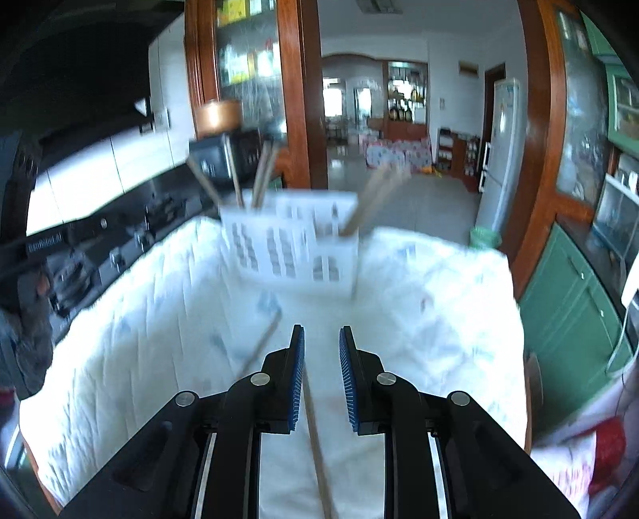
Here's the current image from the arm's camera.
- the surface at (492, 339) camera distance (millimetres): 272
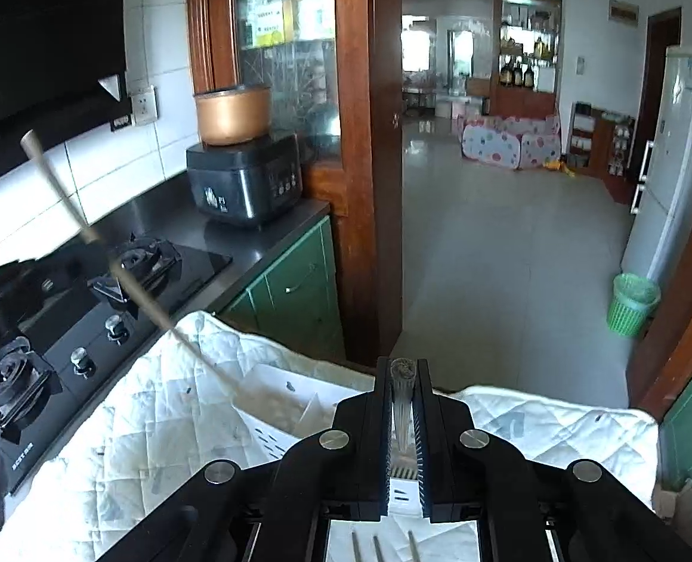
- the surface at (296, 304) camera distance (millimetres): 1026
